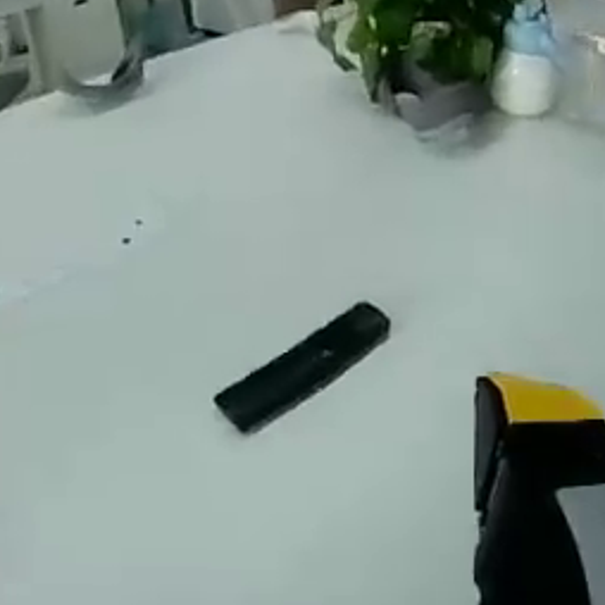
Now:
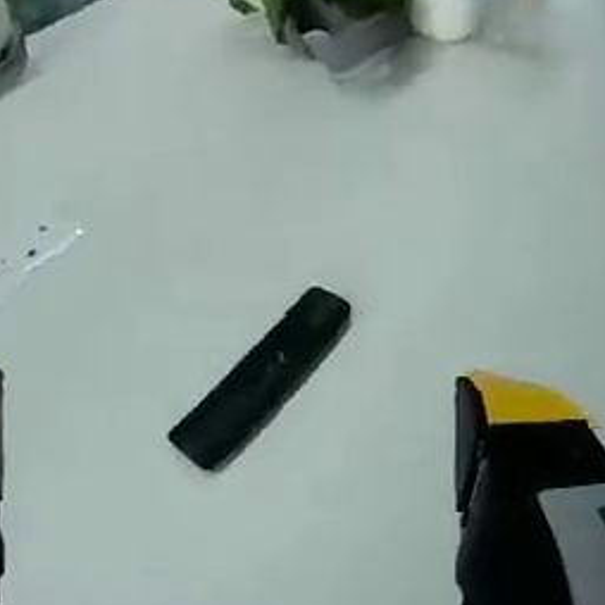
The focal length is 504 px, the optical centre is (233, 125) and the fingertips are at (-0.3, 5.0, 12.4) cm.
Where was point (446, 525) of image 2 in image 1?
[464, 524]
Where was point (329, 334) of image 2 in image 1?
[370, 340]
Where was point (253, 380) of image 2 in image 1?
[296, 365]
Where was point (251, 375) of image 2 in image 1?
[295, 361]
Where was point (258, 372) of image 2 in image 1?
[302, 360]
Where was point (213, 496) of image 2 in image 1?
[245, 459]
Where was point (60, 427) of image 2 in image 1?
[118, 381]
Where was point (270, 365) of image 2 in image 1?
[314, 357]
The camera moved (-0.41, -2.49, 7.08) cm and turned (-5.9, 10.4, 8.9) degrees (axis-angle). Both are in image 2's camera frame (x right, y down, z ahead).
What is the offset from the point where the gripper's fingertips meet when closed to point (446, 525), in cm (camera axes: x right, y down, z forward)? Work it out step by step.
Match in image 1: (464, 524)
Lens distortion: too large to triangulate
Estimated depth ≈ 19.2 cm
Right of the camera ≈ 11.7 cm
Down from the camera ≈ 21.9 cm
From the fingertips = (right, down, depth) − fingertips = (11.7, 21.9, 19.2) − (-0.3, 5.0, 12.4) = (12.0, 16.9, 6.8) cm
Between the fingers? no
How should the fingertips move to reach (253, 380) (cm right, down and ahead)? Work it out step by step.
Match in image 1: (296, 365)
Lens distortion: significant, but it mostly cancels in the depth
With the camera's turn undone = (296, 365) rotated by (5.9, -10.4, -8.9) degrees = (234, 297)
Parallax in y = 297 − 380 = -83 px
Pixels from centre = 297 − 125 = 172 px
Depth = (focal length × move down − pixels from centre × move ahead) ÷ parallax = (504 × (-2.49) − 172 × 7.08) ÷ (-83) = (-1254.96 − 1217.76) ÷ (-83) = -2472.72 ÷ (-83) = 29.8 cm
Right of the camera ≈ 1.3 cm
Down from the camera ≈ 16.6 cm
From the fingertips = (right, down, depth) − fingertips = (1.3, 16.6, 29.8) − (-0.3, 5.0, 12.4) = (1.6, 11.6, 17.4) cm
Between the fingers? no
